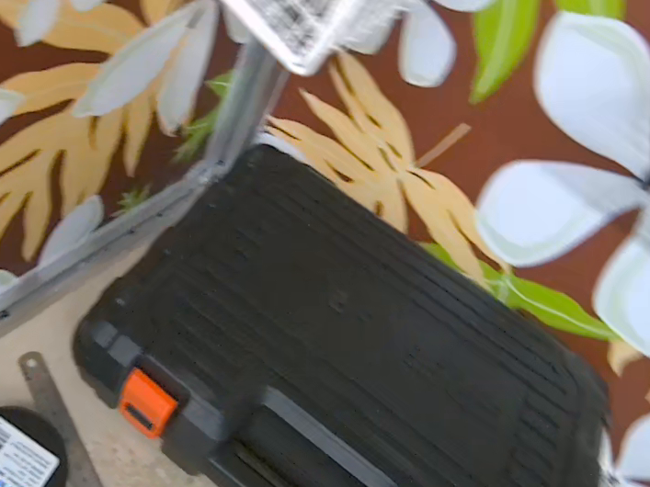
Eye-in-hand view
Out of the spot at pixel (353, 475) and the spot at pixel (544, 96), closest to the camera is the spot at pixel (353, 475).
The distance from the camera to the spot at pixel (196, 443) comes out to 400mm.
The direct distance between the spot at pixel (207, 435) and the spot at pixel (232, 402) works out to 26mm.
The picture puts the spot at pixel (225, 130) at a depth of 664mm.
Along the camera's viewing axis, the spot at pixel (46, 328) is 453mm out.
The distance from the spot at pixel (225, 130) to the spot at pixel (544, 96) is 308mm.
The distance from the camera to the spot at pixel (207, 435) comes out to 392mm.
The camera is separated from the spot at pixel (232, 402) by 402mm.
